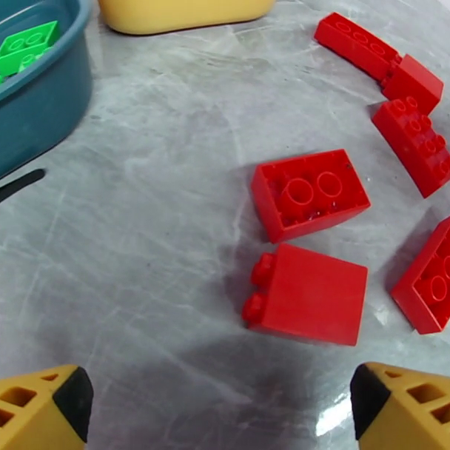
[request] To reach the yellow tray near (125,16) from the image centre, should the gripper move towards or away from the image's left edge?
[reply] Towards.
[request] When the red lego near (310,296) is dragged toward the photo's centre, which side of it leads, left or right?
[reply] Left.
